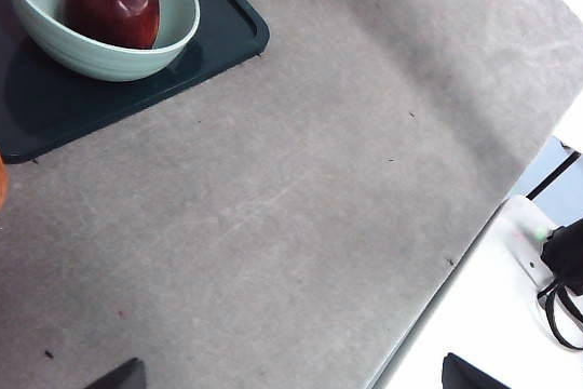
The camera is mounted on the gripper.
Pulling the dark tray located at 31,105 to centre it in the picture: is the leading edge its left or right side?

right

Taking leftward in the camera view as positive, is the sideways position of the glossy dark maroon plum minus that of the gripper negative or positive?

positive

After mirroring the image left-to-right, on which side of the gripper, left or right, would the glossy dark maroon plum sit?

right

